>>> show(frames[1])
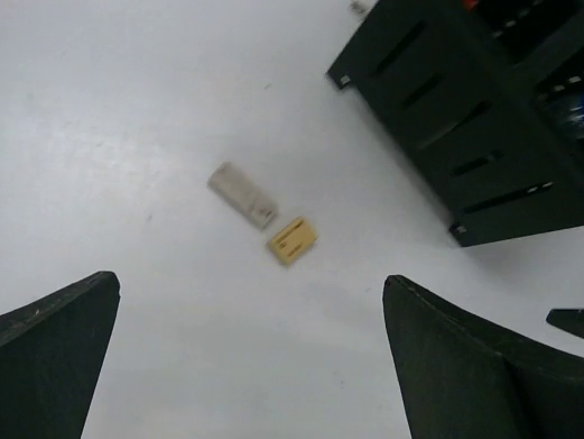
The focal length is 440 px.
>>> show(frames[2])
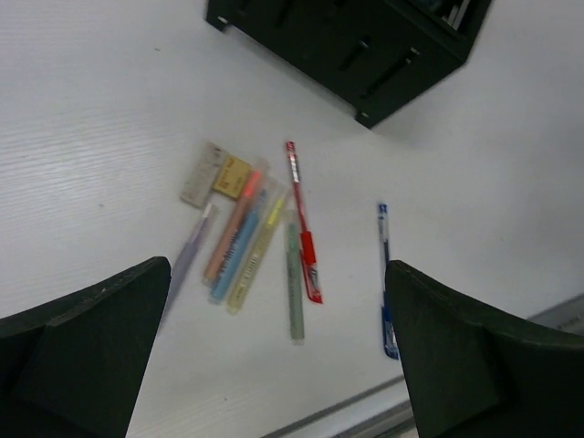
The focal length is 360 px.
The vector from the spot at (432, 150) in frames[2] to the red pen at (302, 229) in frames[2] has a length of 17.3 centimetres.
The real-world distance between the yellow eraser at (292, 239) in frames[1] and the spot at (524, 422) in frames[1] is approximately 26.5 centimetres.
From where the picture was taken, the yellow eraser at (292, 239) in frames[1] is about 33.2 centimetres away.
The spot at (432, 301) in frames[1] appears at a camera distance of 11.5 centimetres.
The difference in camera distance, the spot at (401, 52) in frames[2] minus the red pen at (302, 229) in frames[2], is -6.9 centimetres.
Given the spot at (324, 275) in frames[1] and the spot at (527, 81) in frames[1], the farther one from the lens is the spot at (324, 275) in frames[1].
